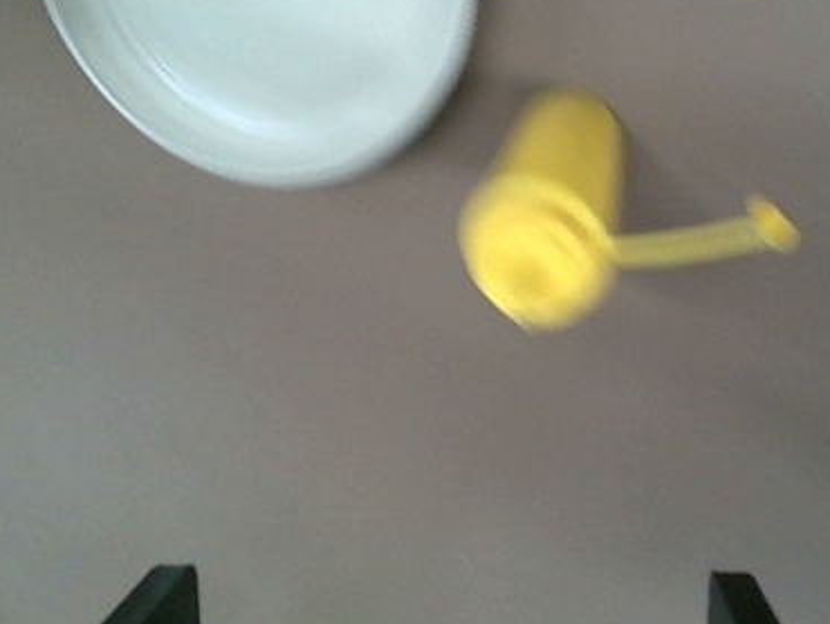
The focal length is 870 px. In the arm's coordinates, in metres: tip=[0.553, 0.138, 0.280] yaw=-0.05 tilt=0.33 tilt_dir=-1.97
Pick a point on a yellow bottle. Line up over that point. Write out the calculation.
Yellow bottle: pixel (550, 207)
Where the gripper would land: (530, 290)
Error right in the picture ≈ 0.006 m
Error up in the picture ≈ 0.024 m
Picture right, in the arm's axes = (cos(yaw), sin(yaw)) = (cos(-0.05), sin(-0.05)) = (0.999, -0.050)
Picture up, in the arm's axes = (-sin(yaw), cos(yaw)) = (0.050, 0.999)
Move = error right × picture right + error up × picture up = 0.006 × (0.999, -0.050) + 0.024 × (0.050, 0.999) = (0.007, 0.024) m
Target = tip + move = (0.553, 0.138) + (0.007, 0.024) = (0.560, 0.162) m
Length of the move = √(0.007² + 0.024²) = 0.025 m
Lined up already (within 0.02 m)? 0.025 ≥ 0.02, so no
